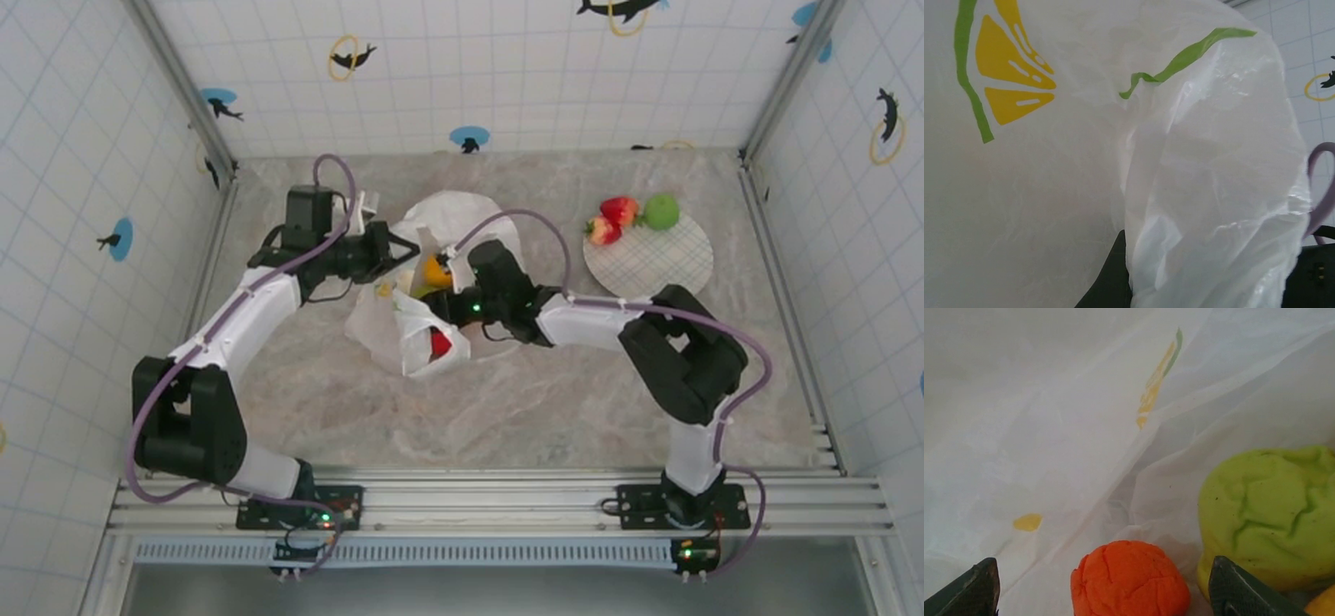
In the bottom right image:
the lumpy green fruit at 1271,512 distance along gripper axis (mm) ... 26
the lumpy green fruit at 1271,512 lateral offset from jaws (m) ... 0.063 right
